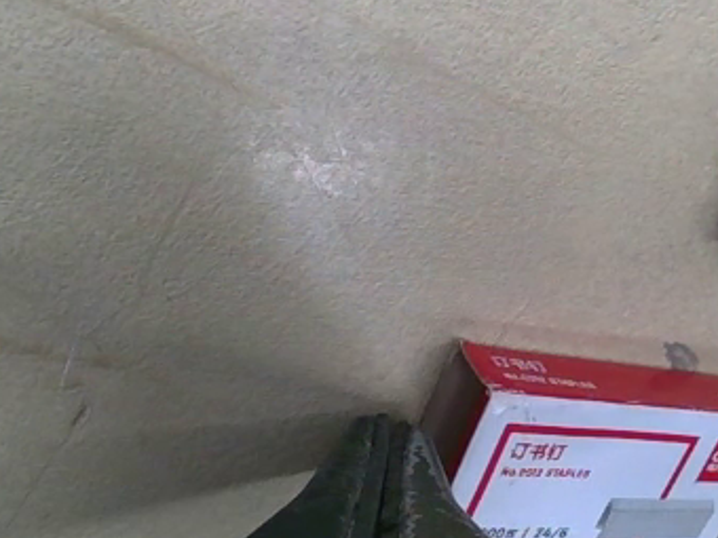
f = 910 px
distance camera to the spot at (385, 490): 0.111m
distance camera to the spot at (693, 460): 0.156m
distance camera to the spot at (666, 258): 0.153m
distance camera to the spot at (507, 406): 0.136m
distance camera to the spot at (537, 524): 0.151m
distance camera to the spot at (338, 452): 0.127m
